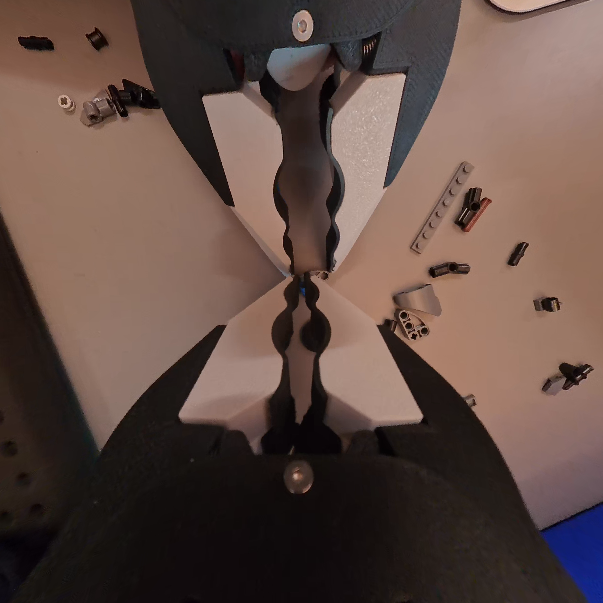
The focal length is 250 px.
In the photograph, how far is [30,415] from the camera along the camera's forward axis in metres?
0.157

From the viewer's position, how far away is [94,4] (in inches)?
5.96

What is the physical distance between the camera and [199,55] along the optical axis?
0.246ft

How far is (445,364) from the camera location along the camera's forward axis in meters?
0.181

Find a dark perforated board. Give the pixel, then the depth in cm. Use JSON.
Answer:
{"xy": [19, 457], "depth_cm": 15.7}

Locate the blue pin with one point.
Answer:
(303, 290)

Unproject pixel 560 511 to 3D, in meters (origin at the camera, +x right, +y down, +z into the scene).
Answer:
(0.200, 0.162, 0.195)

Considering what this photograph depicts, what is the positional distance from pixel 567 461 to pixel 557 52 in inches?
11.14

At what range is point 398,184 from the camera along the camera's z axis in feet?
0.551

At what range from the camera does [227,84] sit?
0.081 meters

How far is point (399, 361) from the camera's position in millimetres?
80

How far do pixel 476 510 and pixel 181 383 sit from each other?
7.2 cm

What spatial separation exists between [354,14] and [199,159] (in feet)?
0.213

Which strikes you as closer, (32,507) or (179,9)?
(179,9)

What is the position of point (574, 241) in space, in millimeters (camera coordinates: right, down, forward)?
(188, -41, 174)

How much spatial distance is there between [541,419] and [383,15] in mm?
255

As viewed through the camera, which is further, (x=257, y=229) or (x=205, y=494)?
(x=257, y=229)

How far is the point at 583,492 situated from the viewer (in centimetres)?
19.4

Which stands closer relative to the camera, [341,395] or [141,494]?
[141,494]
